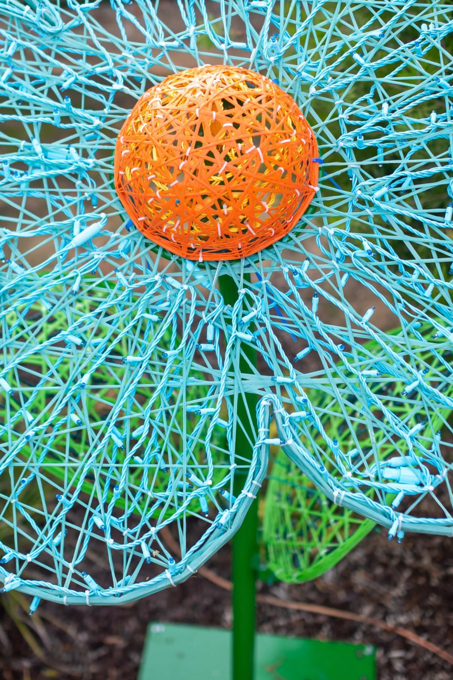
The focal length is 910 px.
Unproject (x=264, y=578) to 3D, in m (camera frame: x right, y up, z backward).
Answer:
(0.06, -0.36, -1.45)

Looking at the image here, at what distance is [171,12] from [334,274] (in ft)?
9.69

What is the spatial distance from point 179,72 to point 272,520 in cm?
78

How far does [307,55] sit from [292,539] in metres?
0.71

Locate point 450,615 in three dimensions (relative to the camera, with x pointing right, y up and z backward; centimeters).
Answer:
(47, -58, -202)

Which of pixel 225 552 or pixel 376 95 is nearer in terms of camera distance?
pixel 376 95

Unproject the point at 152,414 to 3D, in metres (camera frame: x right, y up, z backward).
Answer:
(-0.08, -0.08, -0.96)

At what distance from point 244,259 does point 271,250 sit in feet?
0.10

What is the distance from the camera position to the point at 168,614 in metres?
2.09

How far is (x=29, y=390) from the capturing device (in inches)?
39.2

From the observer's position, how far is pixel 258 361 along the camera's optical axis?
2.00m

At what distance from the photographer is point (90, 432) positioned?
0.97 metres

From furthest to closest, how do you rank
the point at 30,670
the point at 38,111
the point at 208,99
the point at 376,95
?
the point at 30,670 → the point at 376,95 → the point at 38,111 → the point at 208,99

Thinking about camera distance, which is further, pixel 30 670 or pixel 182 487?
pixel 30 670

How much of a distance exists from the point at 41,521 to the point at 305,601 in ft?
2.07

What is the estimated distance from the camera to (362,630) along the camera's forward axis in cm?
203

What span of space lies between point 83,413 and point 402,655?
1287mm

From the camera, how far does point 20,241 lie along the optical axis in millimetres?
3211

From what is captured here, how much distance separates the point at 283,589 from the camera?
2116 millimetres

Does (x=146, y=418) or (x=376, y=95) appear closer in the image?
(x=146, y=418)

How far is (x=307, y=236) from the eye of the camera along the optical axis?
1032 millimetres

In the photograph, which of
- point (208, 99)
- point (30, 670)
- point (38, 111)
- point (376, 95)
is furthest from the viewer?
point (30, 670)

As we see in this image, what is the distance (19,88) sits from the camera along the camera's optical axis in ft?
3.27
